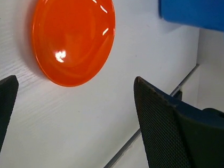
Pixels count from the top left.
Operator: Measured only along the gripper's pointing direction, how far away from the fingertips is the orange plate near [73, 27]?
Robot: 12.4 centimetres
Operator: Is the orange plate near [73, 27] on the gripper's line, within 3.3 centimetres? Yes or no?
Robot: No
